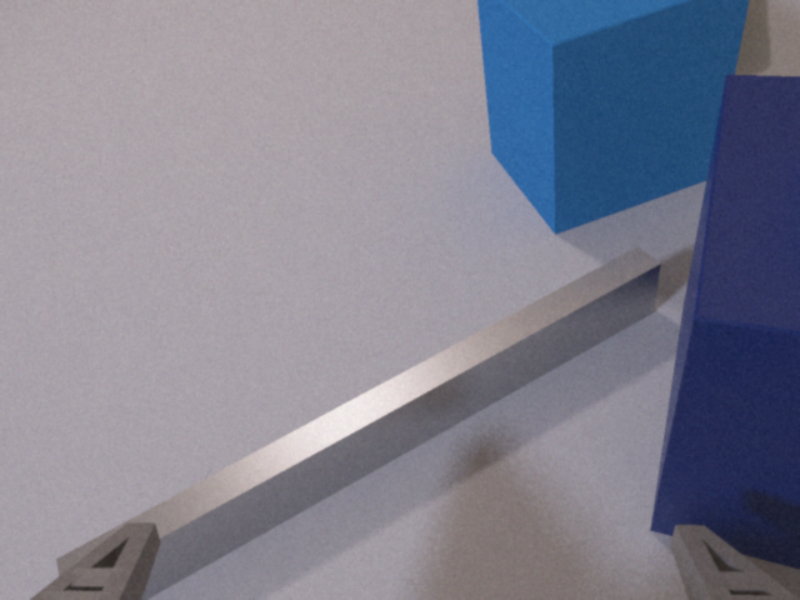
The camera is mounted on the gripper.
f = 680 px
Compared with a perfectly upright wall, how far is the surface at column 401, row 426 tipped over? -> 0°
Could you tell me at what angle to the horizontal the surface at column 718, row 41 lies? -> 90°
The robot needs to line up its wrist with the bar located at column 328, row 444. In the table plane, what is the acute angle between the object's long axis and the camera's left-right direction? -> 28°
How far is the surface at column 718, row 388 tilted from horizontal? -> 90°
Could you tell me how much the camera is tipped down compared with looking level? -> 46°
